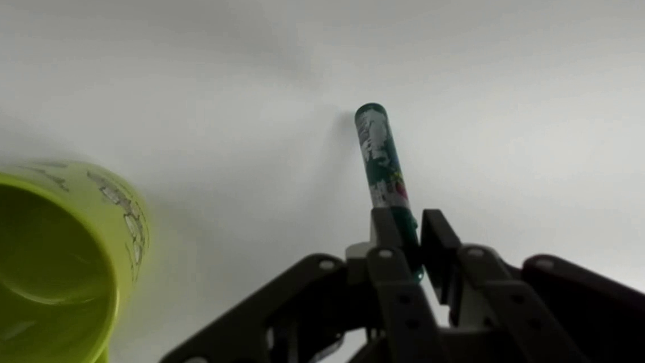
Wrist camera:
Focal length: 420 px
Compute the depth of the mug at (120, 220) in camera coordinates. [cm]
17.8 centimetres
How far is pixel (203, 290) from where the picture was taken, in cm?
25.4 centimetres
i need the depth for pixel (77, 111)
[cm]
22.8 centimetres
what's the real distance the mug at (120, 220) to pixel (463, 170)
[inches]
8.6 inches
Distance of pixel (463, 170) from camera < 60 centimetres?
Yes
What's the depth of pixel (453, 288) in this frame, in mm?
136 millimetres
